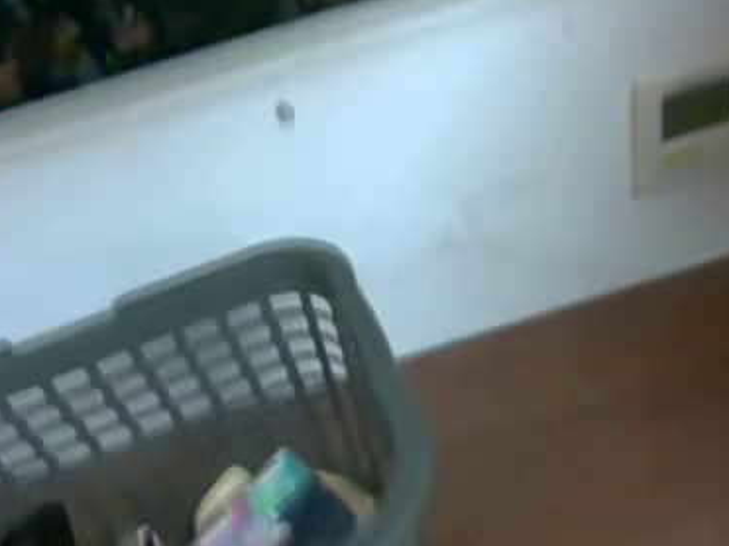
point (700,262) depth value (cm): 77
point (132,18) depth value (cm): 60
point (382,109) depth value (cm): 62
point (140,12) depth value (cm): 60
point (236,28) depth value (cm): 61
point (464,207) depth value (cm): 69
